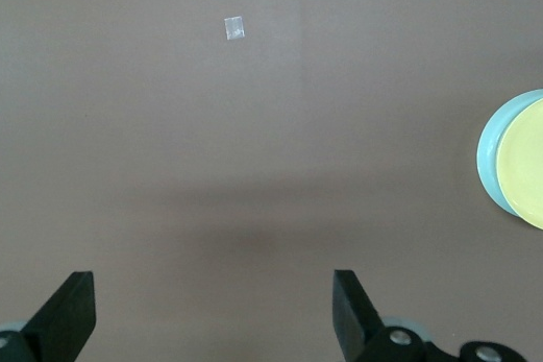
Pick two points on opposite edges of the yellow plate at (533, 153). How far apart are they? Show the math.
True size ≈ 15.5 cm
Opposite edges: (533, 103), (533, 224)
Size in pixels = 224 − 103 = 121 px
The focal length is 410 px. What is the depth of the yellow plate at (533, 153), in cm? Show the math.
Distance = focal length × true size / size in pixels = 410 × 15.5 / 121 = 52.5 cm
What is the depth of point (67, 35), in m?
0.582
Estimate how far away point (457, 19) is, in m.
0.535
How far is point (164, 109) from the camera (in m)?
0.580
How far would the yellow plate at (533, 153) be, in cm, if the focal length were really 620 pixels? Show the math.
Distance = focal length × true size / size in pixels = 620 × 15.5 / 121 = 79.4 cm
